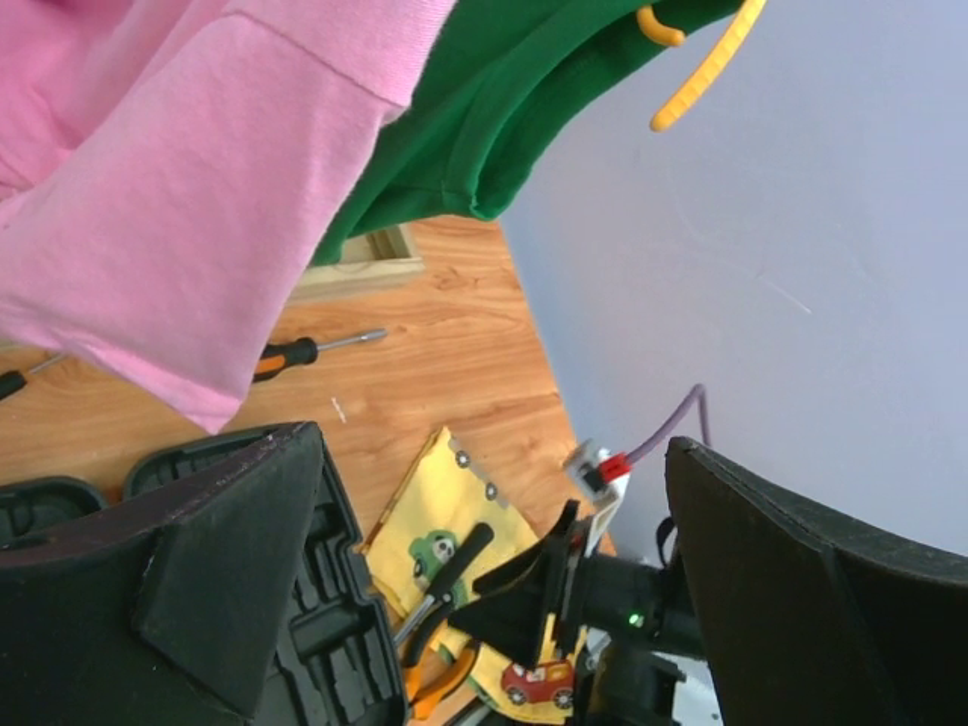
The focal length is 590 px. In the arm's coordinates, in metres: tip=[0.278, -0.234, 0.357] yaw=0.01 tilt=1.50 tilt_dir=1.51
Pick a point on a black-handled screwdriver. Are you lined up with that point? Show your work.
Black-handled screwdriver: pixel (280, 356)
Where the gripper would land, going straight down: (70, 613)
Offset right in the picture ~ 0.068 m
Offset up in the picture ~ 0.208 m
Picture right, in the arm's axes = (cos(yaw), sin(yaw)) = (cos(0.01), sin(0.01)) = (1.000, 0.010)
Picture up, in the arm's axes = (-sin(yaw), cos(yaw)) = (-0.010, 1.000)
Move = offset right * picture right + offset up * picture up = 0.068 * (1.000, 0.010) + 0.208 * (-0.010, 1.000) = (0.066, 0.209) m
New position = tip + move = (0.278, -0.234) + (0.066, 0.209) = (0.344, -0.025) m
Length of the move = sqrt(0.066**2 + 0.209**2) = 0.219 m
Lined up (within 0.02 m)? 0.219 >= 0.02, so no
